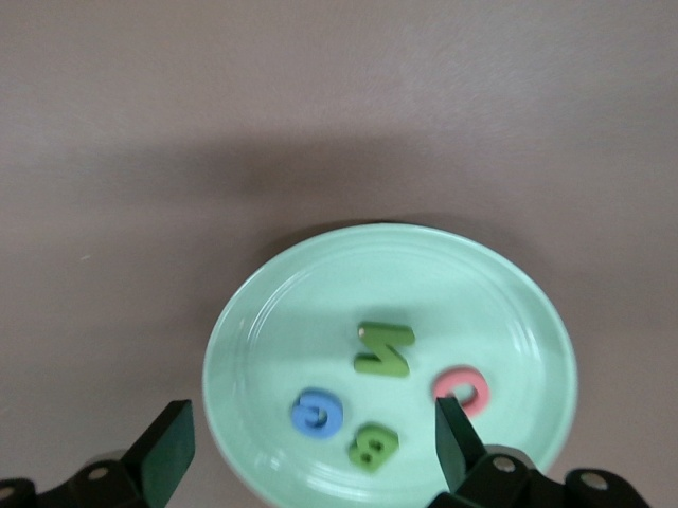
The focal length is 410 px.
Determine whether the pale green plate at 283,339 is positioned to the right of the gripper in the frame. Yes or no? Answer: no
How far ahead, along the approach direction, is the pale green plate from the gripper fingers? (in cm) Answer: ~7.6 cm
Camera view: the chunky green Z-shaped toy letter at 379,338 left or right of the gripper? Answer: right
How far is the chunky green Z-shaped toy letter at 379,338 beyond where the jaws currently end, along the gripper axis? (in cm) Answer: ~6.7 cm
